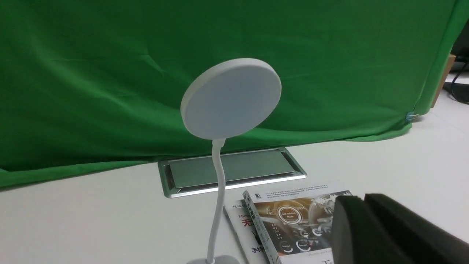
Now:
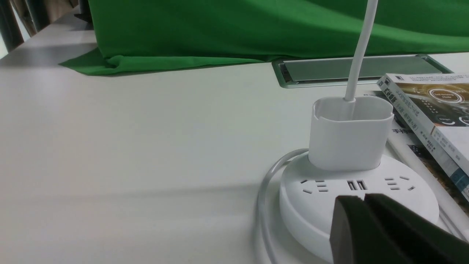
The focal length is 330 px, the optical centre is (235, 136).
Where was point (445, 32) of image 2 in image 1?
[298, 129]
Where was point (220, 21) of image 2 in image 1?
[104, 131]
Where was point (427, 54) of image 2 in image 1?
[285, 147]
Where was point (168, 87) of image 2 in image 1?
[52, 206]
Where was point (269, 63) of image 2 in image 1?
[155, 164]
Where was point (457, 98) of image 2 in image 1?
[297, 217]
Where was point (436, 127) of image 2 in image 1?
[279, 256]
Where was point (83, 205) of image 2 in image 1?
out of view
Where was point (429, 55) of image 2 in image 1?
[287, 149]
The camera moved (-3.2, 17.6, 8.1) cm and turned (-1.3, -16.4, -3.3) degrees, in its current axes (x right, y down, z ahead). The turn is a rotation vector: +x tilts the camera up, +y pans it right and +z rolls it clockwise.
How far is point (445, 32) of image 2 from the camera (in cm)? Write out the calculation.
Same point in image 1: (298, 129)
Lens distortion: small
Corrected for the turn = (298, 129) rotated by (1.3, 16.4, 3.3) degrees = (405, 127)
Shift in y = 127 - 32 = 95 px
Pixels from centre = 127 - 136 = -9 px
Depth = (focal length * move down - pixels from centre * move ahead) / shift = (330 * 17.6 - (-9) * 8.1) / 95 = (5808 - (-72.9)) / 95 = 5880.9 / 95 = 61.9 cm
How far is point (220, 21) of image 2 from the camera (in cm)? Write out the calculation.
Same point in image 1: (104, 131)
Lens distortion: small
Corrected for the turn = (104, 131) rotated by (1.3, 16.4, 3.3) degrees = (205, 120)
Shift in y = 120 - 21 = 99 px
Pixels from centre = 120 - 136 = -16 px
Depth = (focal length * move down - pixels from centre * move ahead) / shift = (330 * 17.6 - (-16) * 8.1) / 99 = (5808 - (-129.6)) / 99 = 5937.6 / 99 = 60.0 cm
